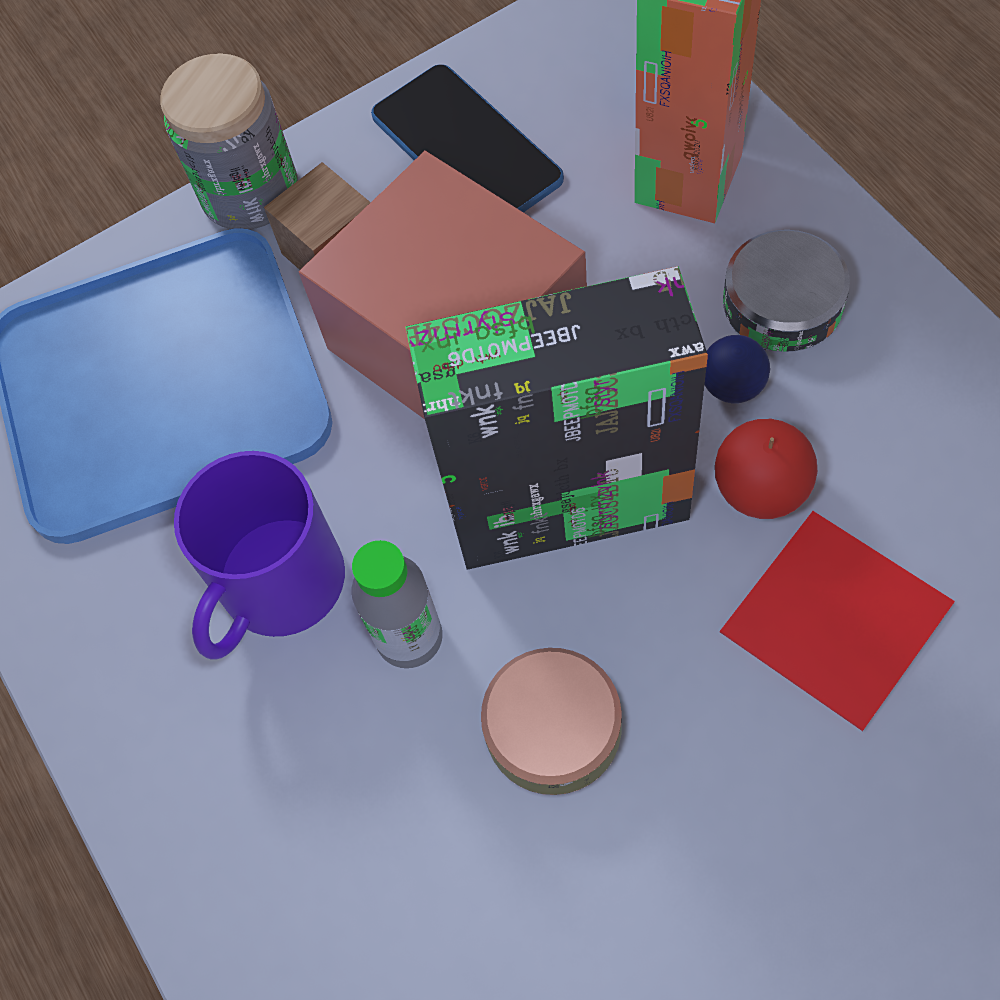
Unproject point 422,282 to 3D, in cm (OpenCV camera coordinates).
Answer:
(-5.1, -14.2, 85.5)

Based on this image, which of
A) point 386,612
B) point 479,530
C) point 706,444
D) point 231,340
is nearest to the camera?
point 386,612

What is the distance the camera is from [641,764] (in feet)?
2.638

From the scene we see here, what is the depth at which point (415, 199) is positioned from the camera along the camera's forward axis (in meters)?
0.885

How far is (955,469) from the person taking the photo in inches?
34.32

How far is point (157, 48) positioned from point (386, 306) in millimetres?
1733

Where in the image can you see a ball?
[736,369]

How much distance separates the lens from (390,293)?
85.3cm

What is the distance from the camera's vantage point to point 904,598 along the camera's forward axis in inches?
32.78

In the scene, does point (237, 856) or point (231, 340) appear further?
point (231, 340)

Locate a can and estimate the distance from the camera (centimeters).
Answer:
(552, 721), 78.4 centimeters

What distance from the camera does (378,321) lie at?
0.845 metres

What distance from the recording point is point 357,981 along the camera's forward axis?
763mm

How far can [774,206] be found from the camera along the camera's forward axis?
38.43 inches

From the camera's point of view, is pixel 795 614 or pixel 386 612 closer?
pixel 386 612

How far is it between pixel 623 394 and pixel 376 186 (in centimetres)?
39.8

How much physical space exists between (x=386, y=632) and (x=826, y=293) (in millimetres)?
384

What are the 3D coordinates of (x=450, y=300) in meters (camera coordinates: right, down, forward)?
(-0.032, -0.129, 0.847)

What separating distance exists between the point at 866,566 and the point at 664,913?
0.256m
